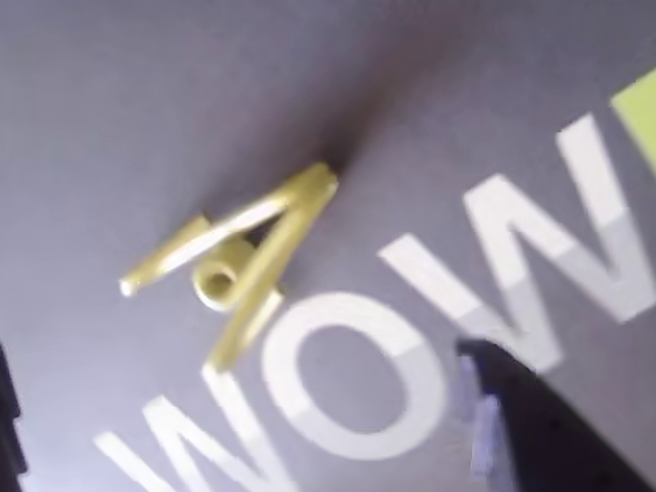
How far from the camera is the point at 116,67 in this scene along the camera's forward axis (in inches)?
5.99

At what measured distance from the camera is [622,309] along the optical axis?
15.1 cm

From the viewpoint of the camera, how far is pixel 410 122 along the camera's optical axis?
0.14 m

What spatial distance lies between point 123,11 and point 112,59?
0.01 meters

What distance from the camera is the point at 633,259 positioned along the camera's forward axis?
142 millimetres

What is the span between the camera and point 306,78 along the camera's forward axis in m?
0.14

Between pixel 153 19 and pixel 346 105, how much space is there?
0.180 feet

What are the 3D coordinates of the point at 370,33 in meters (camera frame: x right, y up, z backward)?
(0.010, 0.051, -0.129)

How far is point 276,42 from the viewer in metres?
0.14

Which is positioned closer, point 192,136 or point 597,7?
point 597,7

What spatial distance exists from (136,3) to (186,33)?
14mm

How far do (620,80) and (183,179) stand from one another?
0.12m

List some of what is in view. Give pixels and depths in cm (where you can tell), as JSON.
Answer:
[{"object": "grey mat", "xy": [511, 21], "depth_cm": 12.0}, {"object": "clip", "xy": [239, 259]}]

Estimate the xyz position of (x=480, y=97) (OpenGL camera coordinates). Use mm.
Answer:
(37, 36, -131)

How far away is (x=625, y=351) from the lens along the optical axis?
0.517ft

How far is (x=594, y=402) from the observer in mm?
170
